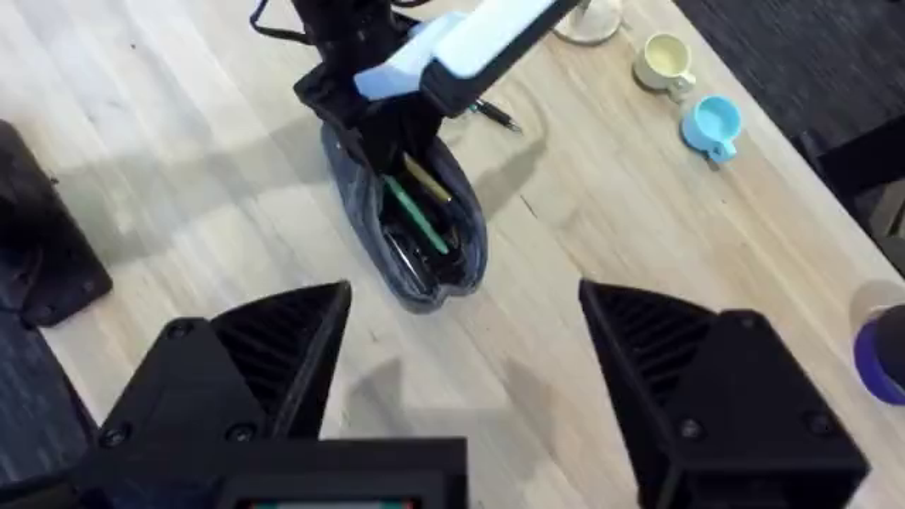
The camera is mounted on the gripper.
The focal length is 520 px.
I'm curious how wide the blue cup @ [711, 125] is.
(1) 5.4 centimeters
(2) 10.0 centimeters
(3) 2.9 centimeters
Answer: 1
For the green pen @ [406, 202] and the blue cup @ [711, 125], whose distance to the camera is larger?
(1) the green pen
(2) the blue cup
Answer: 2
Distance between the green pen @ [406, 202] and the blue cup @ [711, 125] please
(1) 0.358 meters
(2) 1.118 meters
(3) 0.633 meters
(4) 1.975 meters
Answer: 1
